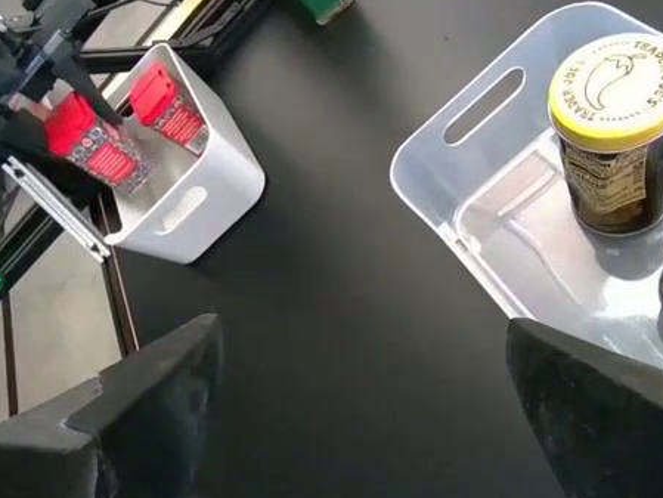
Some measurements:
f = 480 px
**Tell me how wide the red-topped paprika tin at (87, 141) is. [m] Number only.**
0.046

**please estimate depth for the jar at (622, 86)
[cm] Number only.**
18.6

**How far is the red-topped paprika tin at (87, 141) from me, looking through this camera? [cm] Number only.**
40.8

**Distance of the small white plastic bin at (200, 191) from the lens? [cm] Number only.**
39.5

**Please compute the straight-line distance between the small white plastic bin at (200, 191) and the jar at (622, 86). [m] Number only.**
0.303

